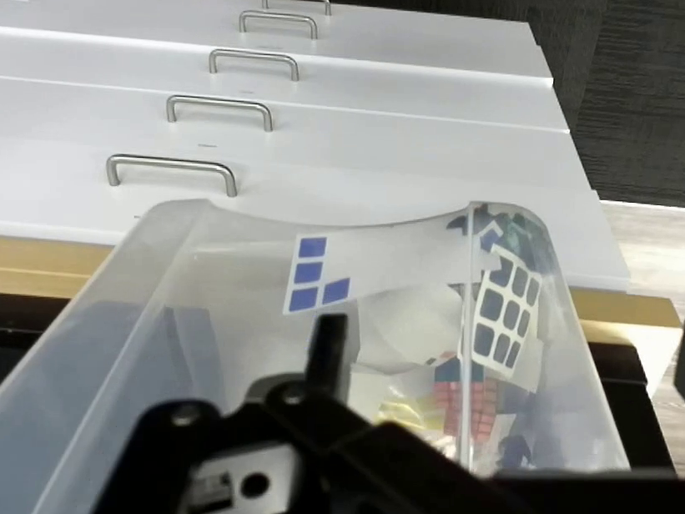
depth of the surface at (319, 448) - 9.8 cm
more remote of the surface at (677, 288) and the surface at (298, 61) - the surface at (677, 288)
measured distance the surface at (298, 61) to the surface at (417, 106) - 20.6 cm
